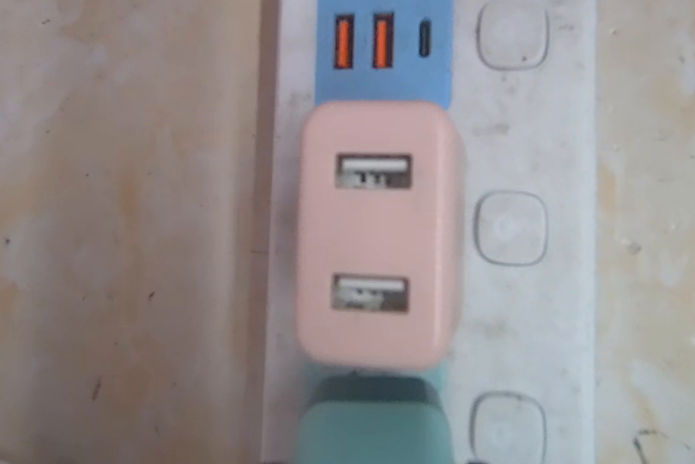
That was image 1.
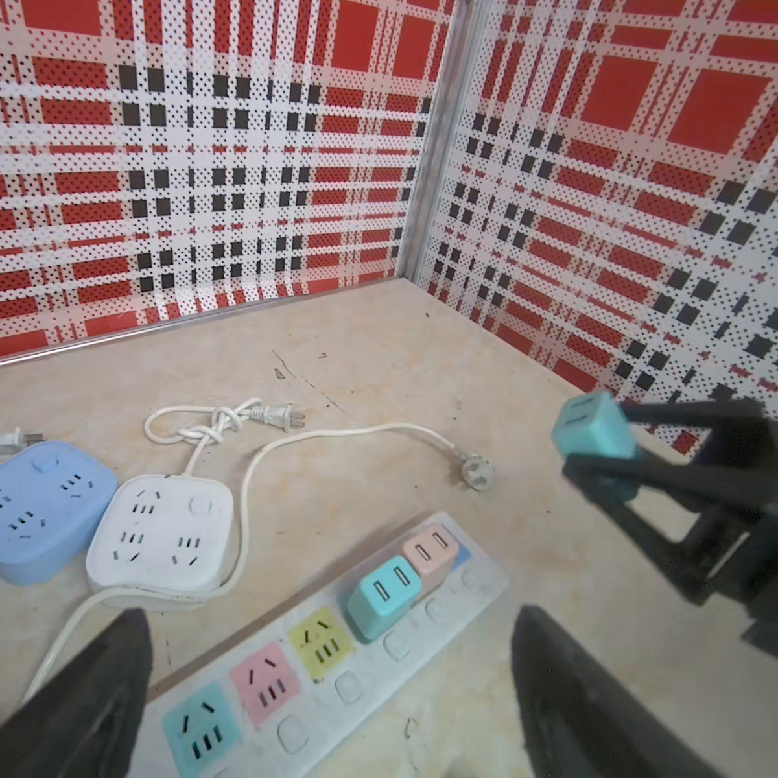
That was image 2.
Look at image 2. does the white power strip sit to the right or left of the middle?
left
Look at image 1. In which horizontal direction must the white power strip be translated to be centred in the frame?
left
